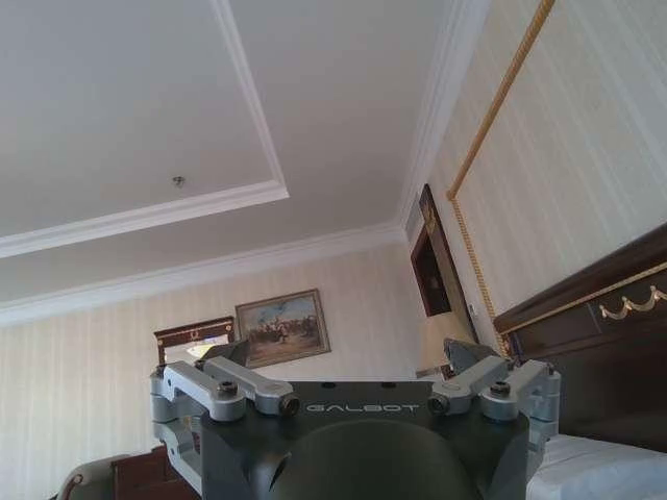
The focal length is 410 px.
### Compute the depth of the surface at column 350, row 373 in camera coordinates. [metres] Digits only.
3.60

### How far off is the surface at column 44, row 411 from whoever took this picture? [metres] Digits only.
3.62

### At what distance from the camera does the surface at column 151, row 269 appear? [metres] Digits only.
3.88

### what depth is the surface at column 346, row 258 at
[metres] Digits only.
3.96

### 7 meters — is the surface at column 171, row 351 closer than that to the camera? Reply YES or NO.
YES

